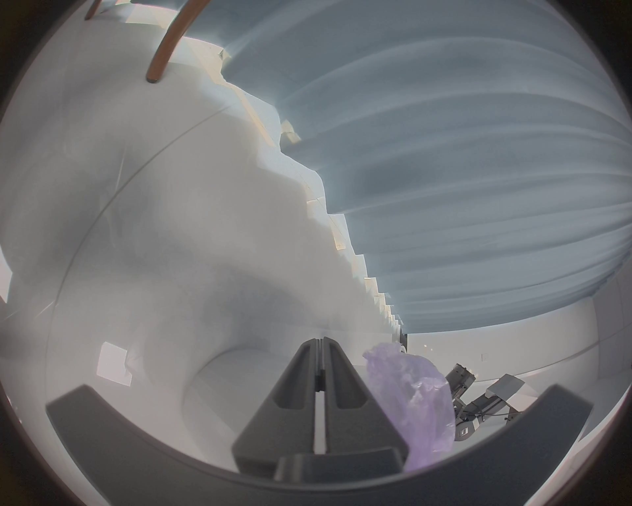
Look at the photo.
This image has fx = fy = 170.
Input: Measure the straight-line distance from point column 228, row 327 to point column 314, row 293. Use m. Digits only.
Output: 0.268
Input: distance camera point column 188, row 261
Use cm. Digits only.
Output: 19.2
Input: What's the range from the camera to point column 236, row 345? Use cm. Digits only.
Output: 23.2
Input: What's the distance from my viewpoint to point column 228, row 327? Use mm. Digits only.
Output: 228
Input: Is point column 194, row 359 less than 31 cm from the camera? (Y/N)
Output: Y
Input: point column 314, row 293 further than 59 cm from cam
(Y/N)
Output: N
